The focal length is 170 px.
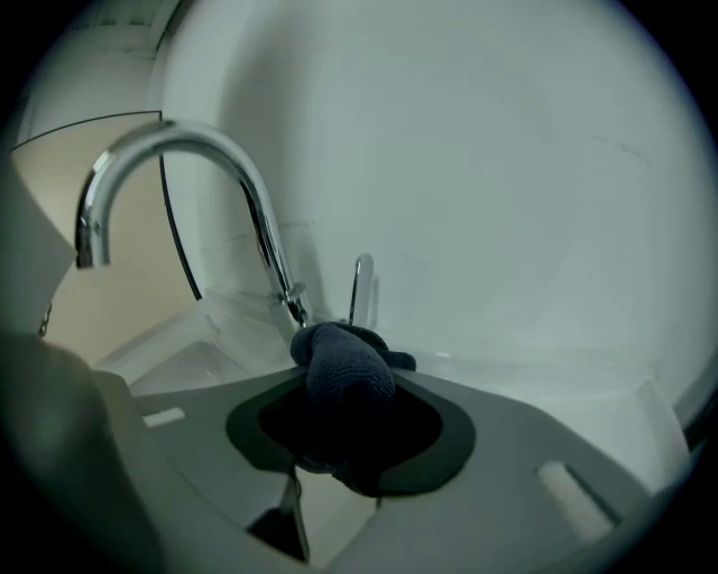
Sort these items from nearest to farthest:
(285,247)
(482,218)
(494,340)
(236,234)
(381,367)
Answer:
1. (381,367)
2. (482,218)
3. (494,340)
4. (285,247)
5. (236,234)

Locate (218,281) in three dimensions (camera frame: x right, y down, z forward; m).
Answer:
(-0.402, -0.002, 0.428)

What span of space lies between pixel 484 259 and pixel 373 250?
10.6cm

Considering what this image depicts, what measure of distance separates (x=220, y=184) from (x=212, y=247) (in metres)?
0.18

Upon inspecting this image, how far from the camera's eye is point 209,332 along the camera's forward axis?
0.32m

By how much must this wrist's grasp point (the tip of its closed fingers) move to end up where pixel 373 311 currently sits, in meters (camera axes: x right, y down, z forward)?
(0.031, -0.019, 0.095)

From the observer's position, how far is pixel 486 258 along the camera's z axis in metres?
0.12

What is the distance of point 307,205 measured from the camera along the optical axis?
19.0 centimetres

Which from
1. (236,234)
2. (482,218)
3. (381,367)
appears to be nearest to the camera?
(381,367)

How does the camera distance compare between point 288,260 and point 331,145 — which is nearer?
point 331,145

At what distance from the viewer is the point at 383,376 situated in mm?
71

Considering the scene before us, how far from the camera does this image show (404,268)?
0.17 meters

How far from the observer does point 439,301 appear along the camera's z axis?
0.526 feet

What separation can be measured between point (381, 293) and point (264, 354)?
215 mm

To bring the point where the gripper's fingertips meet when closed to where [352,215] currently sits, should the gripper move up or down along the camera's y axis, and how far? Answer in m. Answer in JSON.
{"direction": "up", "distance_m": 0.123}

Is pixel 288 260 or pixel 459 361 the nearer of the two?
pixel 459 361

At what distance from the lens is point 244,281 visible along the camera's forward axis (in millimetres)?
340

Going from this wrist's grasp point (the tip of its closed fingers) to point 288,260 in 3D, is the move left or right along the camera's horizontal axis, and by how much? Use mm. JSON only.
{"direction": "left", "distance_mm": 89}

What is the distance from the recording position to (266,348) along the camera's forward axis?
0.26 m

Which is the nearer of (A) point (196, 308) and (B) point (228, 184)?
(B) point (228, 184)

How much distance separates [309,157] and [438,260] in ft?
0.59

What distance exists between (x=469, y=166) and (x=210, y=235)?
53.7cm

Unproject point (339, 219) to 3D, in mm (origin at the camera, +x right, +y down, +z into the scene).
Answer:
(-15, -70, 178)

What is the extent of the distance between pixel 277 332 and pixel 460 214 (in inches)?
12.42

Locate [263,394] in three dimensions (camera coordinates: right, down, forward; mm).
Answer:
(-41, 51, 64)

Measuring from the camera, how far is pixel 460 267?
13.9 centimetres

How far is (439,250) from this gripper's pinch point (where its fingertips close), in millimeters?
124
